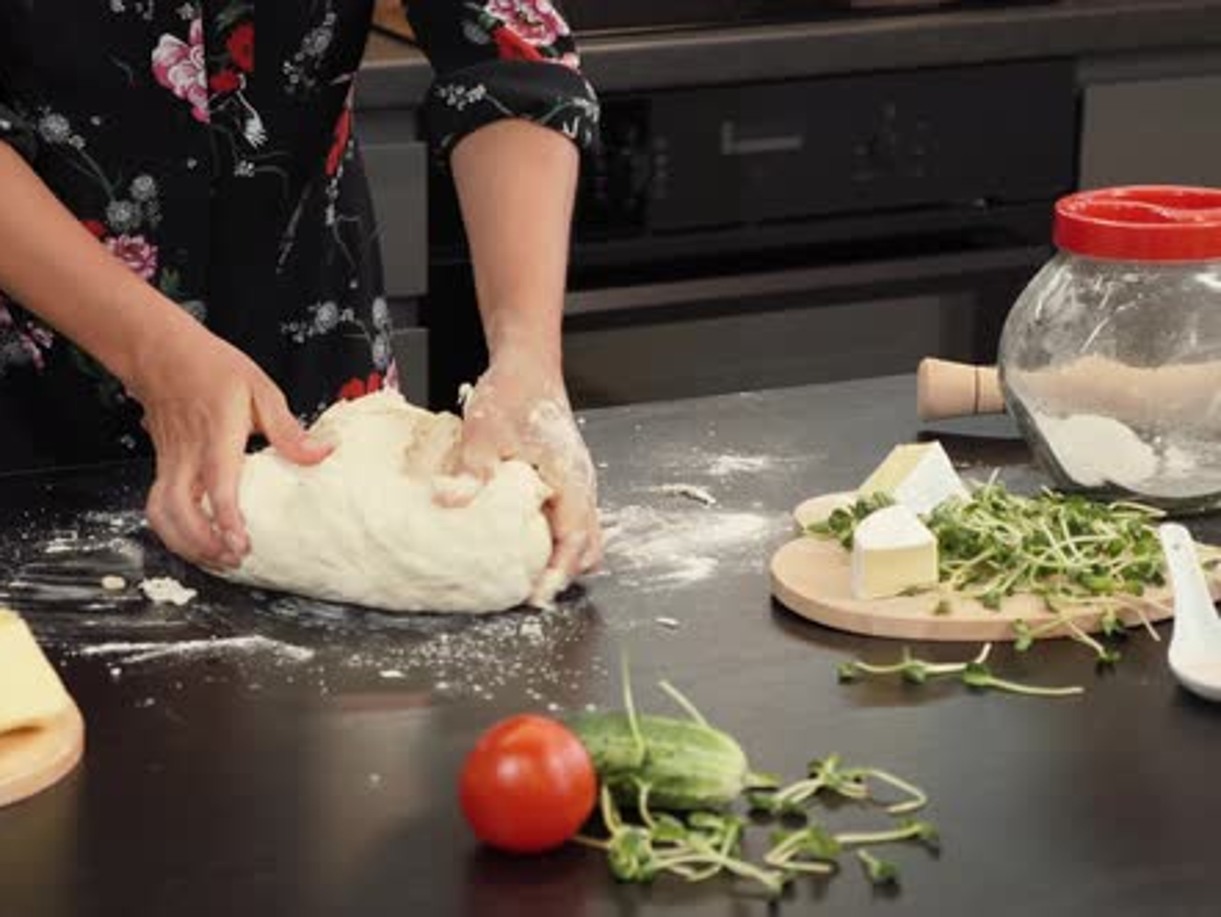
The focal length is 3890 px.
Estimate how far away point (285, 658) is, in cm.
251.5
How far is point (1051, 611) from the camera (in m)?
2.54
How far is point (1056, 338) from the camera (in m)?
2.78
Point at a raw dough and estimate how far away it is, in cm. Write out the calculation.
Location: (393, 517)
Opposite edges: (241, 498), (551, 539)
Apparent size = √((551 − 241)² + (539 − 498)²) = 313 px
Physical size ≈ 21.1 cm
Depth = focal length × physical size / apparent size = 3890 × 21.1 / 313 = 262.2 cm
